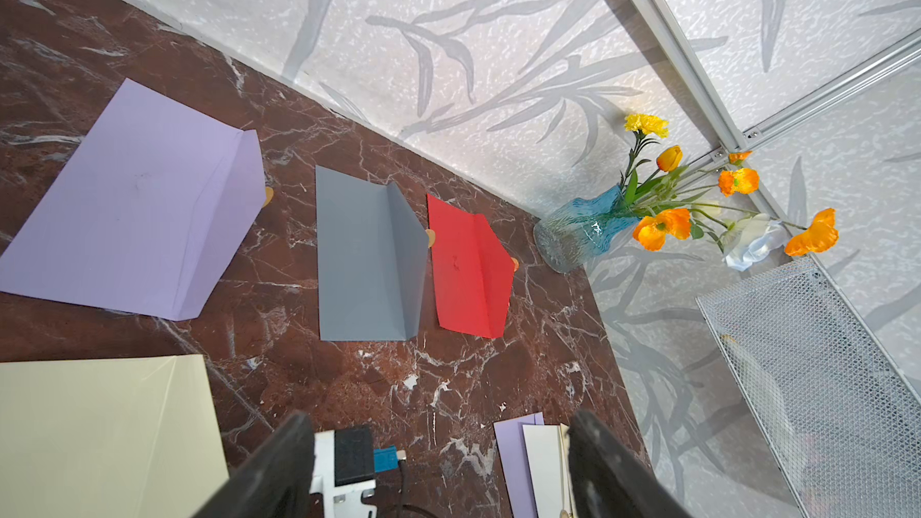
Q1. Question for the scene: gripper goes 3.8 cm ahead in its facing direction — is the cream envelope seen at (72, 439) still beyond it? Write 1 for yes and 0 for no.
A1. 1

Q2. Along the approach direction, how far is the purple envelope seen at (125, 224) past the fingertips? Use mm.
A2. ~204 mm

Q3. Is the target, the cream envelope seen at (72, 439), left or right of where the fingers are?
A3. left

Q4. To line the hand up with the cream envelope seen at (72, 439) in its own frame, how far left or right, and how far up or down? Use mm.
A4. left by 237 mm and down by 124 mm

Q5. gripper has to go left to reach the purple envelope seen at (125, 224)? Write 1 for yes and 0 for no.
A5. 1

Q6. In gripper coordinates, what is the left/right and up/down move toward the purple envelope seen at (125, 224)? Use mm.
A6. left by 269 mm and down by 40 mm

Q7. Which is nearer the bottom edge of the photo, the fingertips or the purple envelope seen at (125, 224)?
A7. the fingertips

